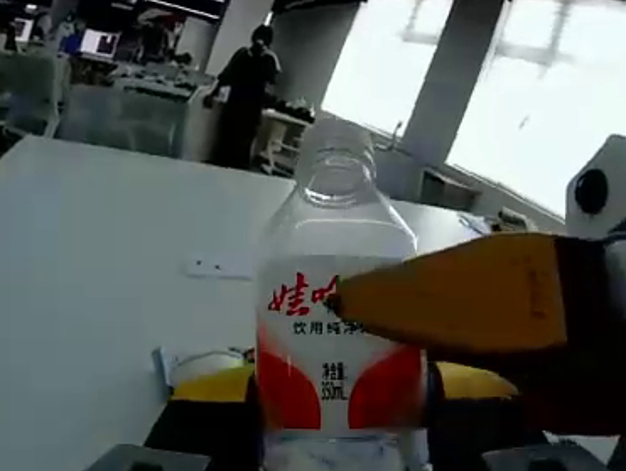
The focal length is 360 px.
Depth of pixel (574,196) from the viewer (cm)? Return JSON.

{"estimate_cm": 13.9}

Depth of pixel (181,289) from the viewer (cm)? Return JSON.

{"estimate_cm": 48.0}

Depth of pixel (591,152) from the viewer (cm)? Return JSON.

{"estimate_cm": 185.7}

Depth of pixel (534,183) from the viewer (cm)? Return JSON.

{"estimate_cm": 226.8}

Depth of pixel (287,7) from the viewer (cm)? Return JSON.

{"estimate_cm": 527.3}

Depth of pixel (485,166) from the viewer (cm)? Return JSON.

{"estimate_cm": 263.6}

